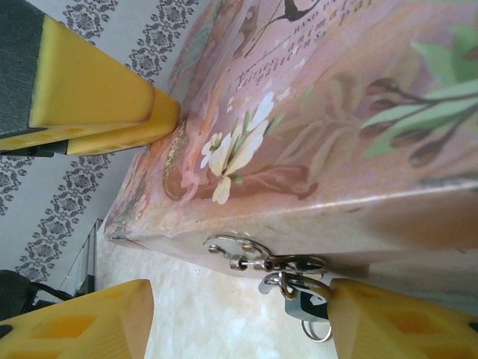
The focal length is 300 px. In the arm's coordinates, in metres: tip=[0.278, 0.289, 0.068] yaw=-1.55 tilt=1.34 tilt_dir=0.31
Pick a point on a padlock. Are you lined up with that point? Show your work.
Padlock: pixel (300, 305)
Spot straight below the gripper: (306, 315)
Offset right in the picture ≈ -0.001 m
Offset up in the picture ≈ 0.003 m
Picture right, in the arm's axes = (cos(yaw), sin(yaw)) = (cos(-1.55), sin(-1.55)) = (0.021, -1.000)
Picture up, in the arm's axes = (-sin(yaw), cos(yaw)) = (1.000, 0.021)
Move = offset right × picture right + offset up × picture up = -0.001 × (0.021, -1.000) + 0.003 × (1.000, 0.021) = (0.003, 0.001) m
Goal = tip + move = (0.278, 0.289) + (0.003, 0.001) = (0.281, 0.290) m
Length of the move = √(0.003² + 0.001²) = 0.003 m
Lined up (within 0.02 m)? 0.003 < 0.02, so yes
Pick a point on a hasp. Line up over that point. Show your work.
Hasp: pixel (250, 258)
Spot straight below the gripper: (306, 315)
Offset right in the picture ≈ 0.018 m (measured parallel to the ground, though from here the point appears left of the landing spot)
Offset up in the picture ≈ 0.001 m
Picture right, in the arm's axes = (cos(yaw), sin(yaw)) = (cos(-1.55), sin(-1.55)) = (0.021, -1.000)
Picture up, in the arm's axes = (-sin(yaw), cos(yaw)) = (1.000, 0.021)
Move = offset right × picture right + offset up × picture up = 0.018 × (0.021, -1.000) + 0.001 × (1.000, 0.021) = (0.001, -0.018) m
Goal = tip + move = (0.278, 0.289) + (0.001, -0.018) = (0.279, 0.271) m
Length of the move = √(0.001² + (-0.018)²) = 0.018 m
Lined up before the move (within 0.02 m)? 0.018 < 0.02, so yes
